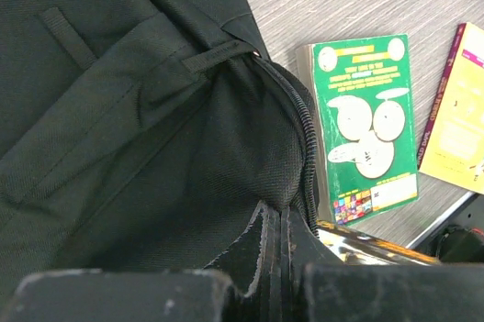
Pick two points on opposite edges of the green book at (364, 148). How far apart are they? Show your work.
True span ≈ 19.4 cm
Endpoints: (351, 39), (372, 214)
Span in the image = √((372 - 351)² + (214 - 39)²) = 176 px
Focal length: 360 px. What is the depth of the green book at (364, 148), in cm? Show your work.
Depth = focal length × true span / span in the image = 360 × 19.4 / 176 = 39.7 cm
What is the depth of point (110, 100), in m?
0.225
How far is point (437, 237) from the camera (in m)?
0.494
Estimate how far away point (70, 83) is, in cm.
24.2
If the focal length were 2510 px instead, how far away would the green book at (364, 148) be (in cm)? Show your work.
Depth = focal length × true span / span in the image = 2510 × 19.4 / 176 = 276.7 cm
